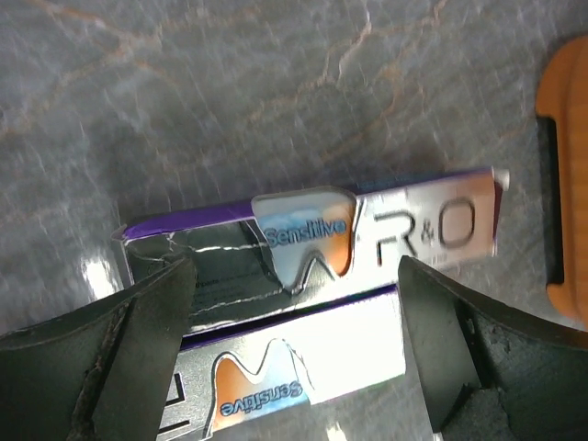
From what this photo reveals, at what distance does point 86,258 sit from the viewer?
17.1 cm

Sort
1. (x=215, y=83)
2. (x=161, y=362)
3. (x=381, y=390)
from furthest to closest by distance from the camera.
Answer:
(x=381, y=390) > (x=215, y=83) > (x=161, y=362)

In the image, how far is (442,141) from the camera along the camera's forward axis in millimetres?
230

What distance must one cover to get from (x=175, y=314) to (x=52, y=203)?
0.287ft

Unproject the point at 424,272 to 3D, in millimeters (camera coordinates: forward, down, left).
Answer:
(123, 17, -43)

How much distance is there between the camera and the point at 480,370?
0.083m

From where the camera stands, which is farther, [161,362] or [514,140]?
[514,140]

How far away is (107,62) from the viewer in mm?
163

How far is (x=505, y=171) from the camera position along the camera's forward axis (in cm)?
24.4

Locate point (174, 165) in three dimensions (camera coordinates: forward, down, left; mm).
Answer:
(178, -28, 62)

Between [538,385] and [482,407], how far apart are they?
0.95 inches

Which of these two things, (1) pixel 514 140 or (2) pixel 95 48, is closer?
(2) pixel 95 48

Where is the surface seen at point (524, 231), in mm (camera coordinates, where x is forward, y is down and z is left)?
(265, 7, -167)

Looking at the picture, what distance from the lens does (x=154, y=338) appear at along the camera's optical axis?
110 mm

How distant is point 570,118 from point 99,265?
0.947ft

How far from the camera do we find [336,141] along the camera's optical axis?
206 mm

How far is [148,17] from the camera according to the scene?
0.166 meters

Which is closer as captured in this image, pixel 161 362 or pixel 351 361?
pixel 161 362

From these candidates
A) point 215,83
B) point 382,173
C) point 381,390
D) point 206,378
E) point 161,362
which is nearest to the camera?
point 161,362

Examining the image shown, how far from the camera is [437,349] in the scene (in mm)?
108

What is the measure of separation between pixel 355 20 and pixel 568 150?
162 mm

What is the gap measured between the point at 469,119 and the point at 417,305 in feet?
0.529

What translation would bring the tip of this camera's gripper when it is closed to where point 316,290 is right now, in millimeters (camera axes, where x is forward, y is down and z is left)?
(18, 13, -10)

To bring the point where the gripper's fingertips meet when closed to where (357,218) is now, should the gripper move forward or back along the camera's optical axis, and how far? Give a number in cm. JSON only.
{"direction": "forward", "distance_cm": 2.1}

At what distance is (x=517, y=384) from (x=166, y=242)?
0.396 ft

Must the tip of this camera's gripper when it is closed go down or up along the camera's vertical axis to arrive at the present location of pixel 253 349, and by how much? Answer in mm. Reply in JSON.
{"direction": "down", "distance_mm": 39}

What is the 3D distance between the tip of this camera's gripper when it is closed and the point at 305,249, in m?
0.016
